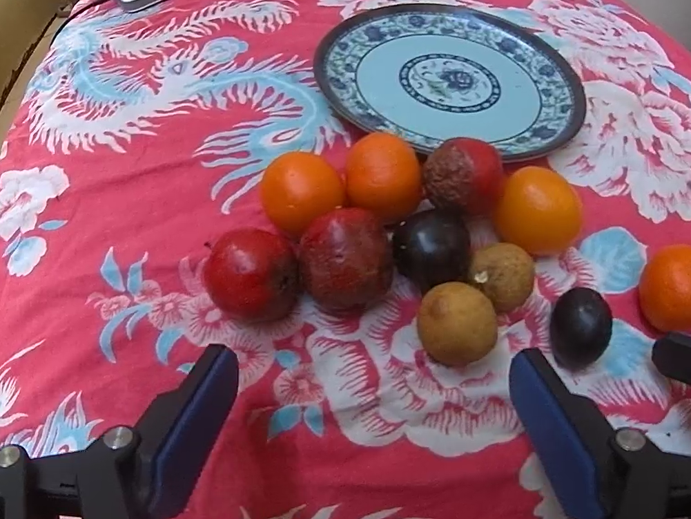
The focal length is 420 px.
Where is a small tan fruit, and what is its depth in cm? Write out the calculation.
Pixel: (455, 323)
Opposite edges: (437, 286), (475, 361)
Size in the image = √((475 − 437)² + (361 − 286)²) = 84 px
Actual size ≈ 2.6 cm
Distance = focal length × actual size ÷ size in the image = 420 × 2.6 ÷ 84 = 13.0 cm
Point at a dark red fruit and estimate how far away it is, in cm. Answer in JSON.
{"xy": [252, 273], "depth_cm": 12.4}
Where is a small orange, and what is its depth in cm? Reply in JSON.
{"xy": [540, 217], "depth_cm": 14.3}
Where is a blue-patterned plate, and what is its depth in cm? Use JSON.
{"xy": [429, 73], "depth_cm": 22.2}
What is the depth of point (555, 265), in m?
0.159
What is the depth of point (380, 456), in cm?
11.9
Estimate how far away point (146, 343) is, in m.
0.136
